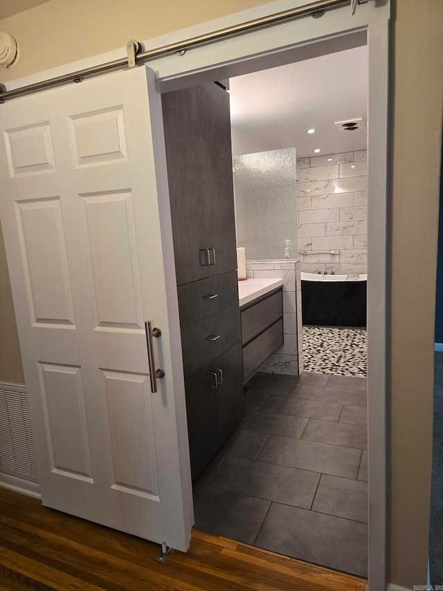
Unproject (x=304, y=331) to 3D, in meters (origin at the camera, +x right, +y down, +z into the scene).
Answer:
(1.15, 0.50, 5.41)

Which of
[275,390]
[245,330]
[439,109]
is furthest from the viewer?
[275,390]

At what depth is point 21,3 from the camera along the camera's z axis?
164 centimetres

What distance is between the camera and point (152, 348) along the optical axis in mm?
1545

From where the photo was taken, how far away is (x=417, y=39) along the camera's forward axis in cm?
117

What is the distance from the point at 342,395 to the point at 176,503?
1993mm

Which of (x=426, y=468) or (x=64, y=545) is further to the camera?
(x=64, y=545)

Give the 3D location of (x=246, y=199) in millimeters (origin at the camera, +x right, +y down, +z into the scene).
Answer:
(255, -972, 3920)

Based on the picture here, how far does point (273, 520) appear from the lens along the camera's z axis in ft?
6.22

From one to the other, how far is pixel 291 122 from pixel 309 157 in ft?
7.80

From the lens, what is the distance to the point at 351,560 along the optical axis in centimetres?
163

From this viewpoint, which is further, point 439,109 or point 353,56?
point 353,56

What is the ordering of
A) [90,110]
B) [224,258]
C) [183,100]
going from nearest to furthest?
[90,110]
[183,100]
[224,258]

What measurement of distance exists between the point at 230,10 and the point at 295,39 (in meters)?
0.28

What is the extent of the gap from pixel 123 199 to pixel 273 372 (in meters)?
2.80

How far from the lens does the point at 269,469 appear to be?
7.59ft

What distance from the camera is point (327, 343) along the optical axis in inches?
188

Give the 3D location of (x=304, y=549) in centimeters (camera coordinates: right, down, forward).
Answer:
(37, 112, 171)

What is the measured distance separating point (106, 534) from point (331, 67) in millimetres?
3296

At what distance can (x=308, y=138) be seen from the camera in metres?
5.21

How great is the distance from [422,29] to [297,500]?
207cm

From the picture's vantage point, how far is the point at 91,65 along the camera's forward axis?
1577 millimetres

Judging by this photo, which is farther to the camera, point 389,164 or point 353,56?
point 353,56
